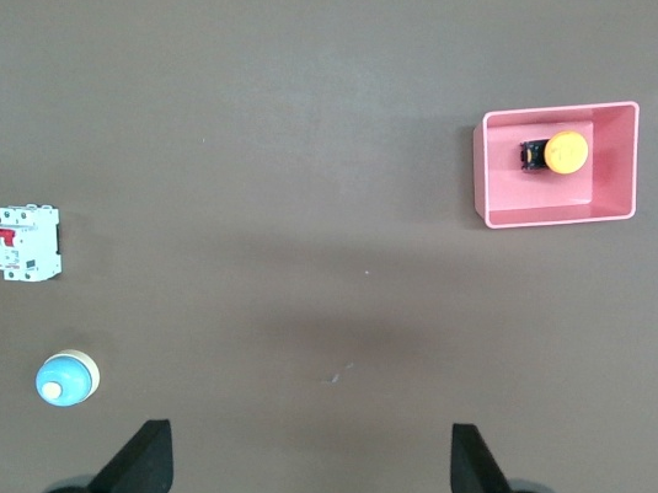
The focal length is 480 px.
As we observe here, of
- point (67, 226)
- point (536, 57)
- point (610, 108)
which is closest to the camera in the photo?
point (610, 108)

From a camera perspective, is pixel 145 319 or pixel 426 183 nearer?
pixel 426 183

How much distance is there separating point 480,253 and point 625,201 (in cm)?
15.2

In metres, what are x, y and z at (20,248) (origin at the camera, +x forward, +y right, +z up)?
(0.489, -0.311, -0.003)

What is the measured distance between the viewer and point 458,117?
0.51 m

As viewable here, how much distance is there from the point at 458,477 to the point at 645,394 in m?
0.54

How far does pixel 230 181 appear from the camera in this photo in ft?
1.74

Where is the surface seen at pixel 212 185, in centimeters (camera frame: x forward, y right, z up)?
(53.3, -12.8, 6.7)

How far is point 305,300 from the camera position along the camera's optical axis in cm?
54.8

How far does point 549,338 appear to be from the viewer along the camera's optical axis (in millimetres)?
540

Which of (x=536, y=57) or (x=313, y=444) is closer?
(x=536, y=57)

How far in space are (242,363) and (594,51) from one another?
1.696ft

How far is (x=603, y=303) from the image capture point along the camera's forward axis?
53.0 cm

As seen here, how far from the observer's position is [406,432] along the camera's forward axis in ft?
1.86

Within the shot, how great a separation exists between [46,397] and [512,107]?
1.968ft

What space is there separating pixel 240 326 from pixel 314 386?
0.372 ft

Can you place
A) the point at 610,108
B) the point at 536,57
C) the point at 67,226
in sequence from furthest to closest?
the point at 67,226, the point at 536,57, the point at 610,108

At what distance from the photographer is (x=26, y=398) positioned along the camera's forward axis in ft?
1.93

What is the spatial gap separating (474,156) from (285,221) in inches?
8.54

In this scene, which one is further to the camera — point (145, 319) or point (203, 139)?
point (145, 319)

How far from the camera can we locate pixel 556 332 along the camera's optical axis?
53.9 cm

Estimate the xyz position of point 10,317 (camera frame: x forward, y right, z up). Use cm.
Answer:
(57.1, -37.7, -8.5)

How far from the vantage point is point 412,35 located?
1.628ft
